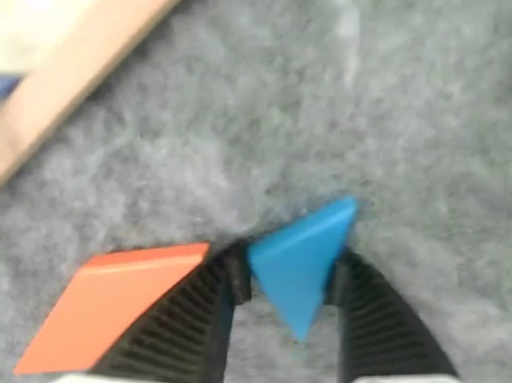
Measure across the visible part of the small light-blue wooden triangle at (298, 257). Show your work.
Real span ≈ 2.3 cm
Edges: (256, 242), (330, 270)
Apparent span = sqrt((330 - 256)^2 + (270 - 242)^2) = 79 px
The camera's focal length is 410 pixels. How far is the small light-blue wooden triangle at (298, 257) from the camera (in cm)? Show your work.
Distance from the camera = focal length * real span / apparent span = 410 * 2.3 / 79 = 11.9 cm
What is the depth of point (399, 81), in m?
0.106
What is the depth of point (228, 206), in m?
0.117
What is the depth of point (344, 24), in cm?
10.0
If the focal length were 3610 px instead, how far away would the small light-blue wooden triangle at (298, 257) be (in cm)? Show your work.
Distance from the camera = focal length * real span / apparent span = 3610 * 2.3 / 79 = 105.1 cm
